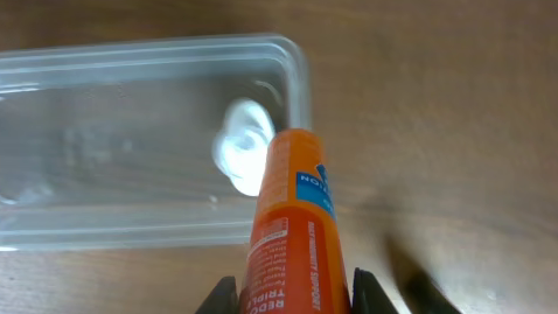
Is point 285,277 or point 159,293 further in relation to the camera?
point 159,293

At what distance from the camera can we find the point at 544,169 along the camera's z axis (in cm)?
33.9

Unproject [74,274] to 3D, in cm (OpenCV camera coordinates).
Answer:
(-19.8, 11.4, 36.3)

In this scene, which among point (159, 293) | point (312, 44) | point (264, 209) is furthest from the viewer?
point (159, 293)

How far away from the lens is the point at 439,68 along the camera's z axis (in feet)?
1.100

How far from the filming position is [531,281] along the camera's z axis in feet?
1.141

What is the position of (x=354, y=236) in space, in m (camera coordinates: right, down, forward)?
(0.070, 0.073, 0.350)

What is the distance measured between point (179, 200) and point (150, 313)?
0.116 metres

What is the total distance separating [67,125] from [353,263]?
0.970ft

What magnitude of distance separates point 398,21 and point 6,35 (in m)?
0.358

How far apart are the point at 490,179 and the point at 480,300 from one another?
0.376ft

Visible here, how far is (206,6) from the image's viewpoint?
33.8 cm

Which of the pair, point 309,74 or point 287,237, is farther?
point 309,74

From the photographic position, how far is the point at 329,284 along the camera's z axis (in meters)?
0.088

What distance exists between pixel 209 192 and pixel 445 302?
8.73 inches

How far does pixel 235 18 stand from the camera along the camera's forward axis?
33.8 cm

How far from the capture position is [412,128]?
1.116ft

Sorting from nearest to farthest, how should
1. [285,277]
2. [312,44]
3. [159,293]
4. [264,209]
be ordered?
[285,277]
[264,209]
[312,44]
[159,293]

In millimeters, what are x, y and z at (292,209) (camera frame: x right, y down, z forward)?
(4, 15, 110)

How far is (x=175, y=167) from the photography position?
0.350m

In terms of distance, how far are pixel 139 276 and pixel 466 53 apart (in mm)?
364

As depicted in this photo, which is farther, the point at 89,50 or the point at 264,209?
the point at 89,50

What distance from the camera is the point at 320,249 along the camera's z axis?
0.097 m
